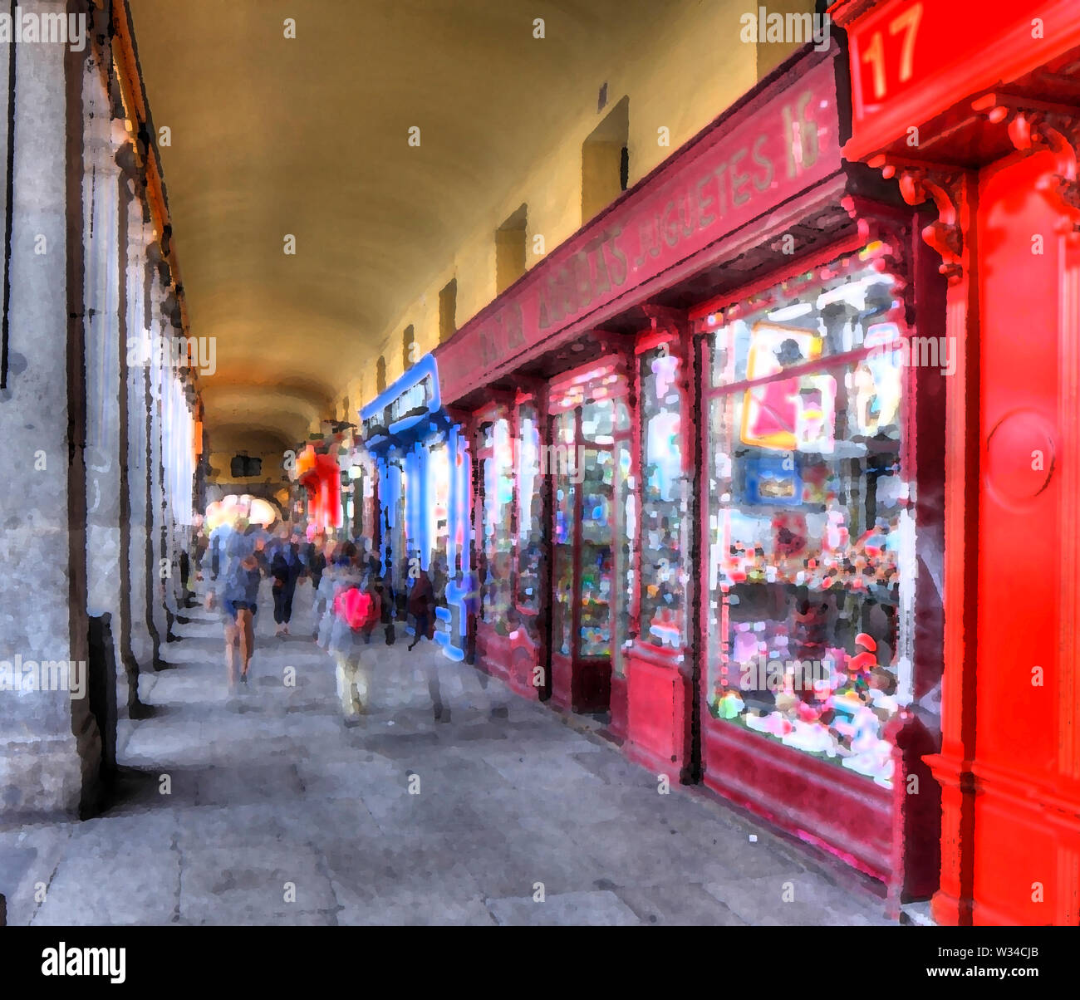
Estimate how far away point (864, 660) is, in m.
5.16
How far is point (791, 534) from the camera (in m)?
5.91
